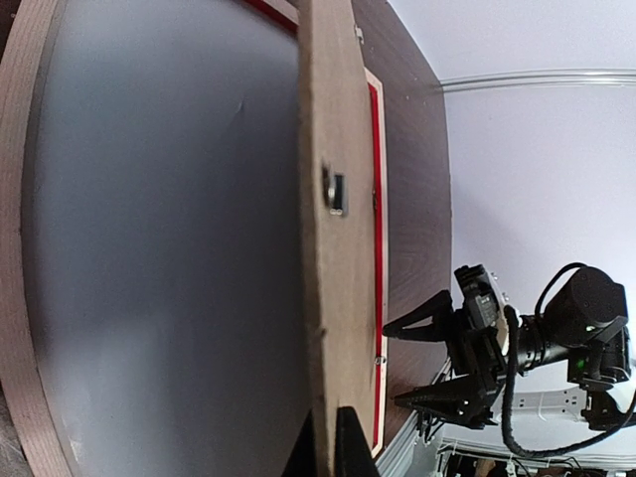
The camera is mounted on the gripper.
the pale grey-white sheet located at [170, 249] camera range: 0.155 meters
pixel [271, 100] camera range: 0.218 meters
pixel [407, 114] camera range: 0.484 meters
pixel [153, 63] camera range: 0.138 meters
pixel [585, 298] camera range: 0.225 meters
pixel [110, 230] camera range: 0.127 meters
